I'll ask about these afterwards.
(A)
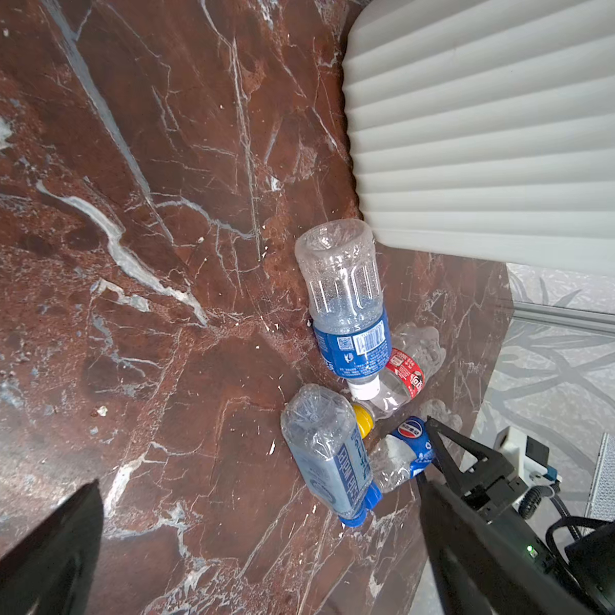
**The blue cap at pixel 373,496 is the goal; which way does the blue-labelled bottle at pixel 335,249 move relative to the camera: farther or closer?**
Farther

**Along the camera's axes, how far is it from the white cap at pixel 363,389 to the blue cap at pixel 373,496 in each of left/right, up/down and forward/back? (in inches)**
0.9 inches right, then 4.6 inches down, then 1.7 inches forward

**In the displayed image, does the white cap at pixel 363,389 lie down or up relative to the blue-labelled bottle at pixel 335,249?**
Down

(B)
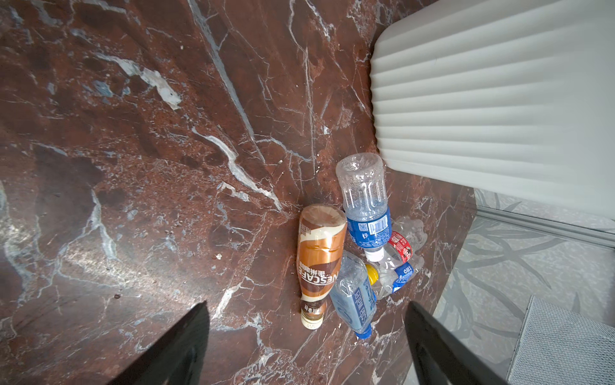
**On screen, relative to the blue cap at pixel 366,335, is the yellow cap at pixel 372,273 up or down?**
Up

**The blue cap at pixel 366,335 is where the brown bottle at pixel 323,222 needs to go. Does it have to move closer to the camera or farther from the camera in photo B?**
Farther

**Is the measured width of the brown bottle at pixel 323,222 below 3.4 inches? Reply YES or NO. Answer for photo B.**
YES

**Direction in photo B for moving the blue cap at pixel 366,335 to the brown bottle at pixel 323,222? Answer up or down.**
Up

